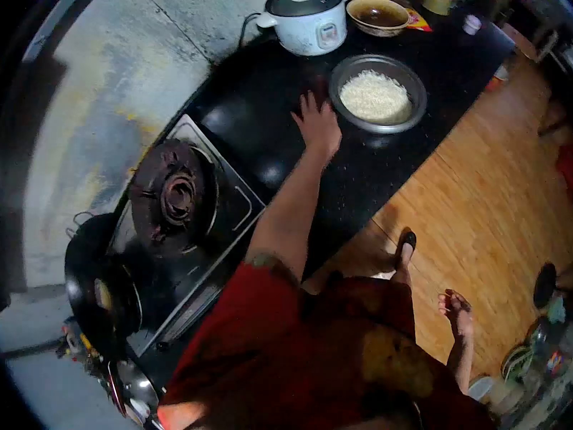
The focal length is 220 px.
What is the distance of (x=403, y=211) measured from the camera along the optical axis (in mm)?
1098

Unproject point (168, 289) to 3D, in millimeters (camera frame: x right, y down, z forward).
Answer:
(-277, 171, 441)

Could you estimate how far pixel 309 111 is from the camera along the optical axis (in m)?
0.448

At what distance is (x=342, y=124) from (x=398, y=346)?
0.436 m

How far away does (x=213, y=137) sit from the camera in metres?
0.536

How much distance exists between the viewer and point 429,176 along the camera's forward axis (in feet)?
3.502

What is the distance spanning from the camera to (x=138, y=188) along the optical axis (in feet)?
1.524

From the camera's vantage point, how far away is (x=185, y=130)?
0.438 m

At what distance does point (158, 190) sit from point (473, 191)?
1541mm

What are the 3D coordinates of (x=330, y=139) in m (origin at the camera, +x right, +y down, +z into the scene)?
(0.084, -0.147, 0.410)

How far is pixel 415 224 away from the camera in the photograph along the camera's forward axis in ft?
3.569

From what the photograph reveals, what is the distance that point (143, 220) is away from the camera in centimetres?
44.4

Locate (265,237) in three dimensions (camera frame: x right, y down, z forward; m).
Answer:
(-0.027, 0.029, 0.282)

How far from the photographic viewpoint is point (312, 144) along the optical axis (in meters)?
0.413
